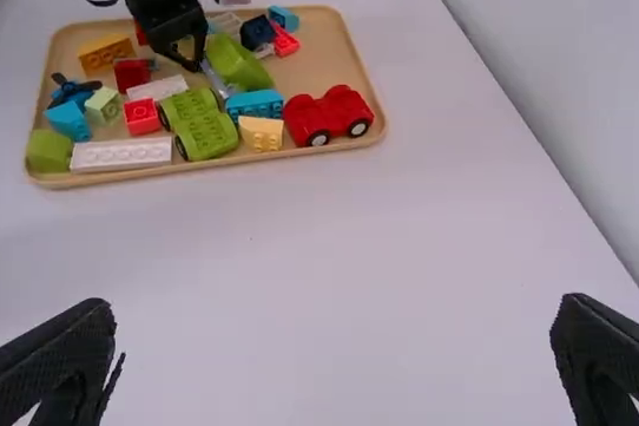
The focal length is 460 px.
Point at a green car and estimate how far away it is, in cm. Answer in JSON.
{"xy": [205, 132], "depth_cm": 48.0}
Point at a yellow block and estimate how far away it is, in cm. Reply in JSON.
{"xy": [259, 132], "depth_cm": 47.7}
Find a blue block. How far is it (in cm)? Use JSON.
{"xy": [281, 17], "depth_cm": 61.9}
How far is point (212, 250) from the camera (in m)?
0.424
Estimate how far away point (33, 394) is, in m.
0.071
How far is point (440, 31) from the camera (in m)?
0.680
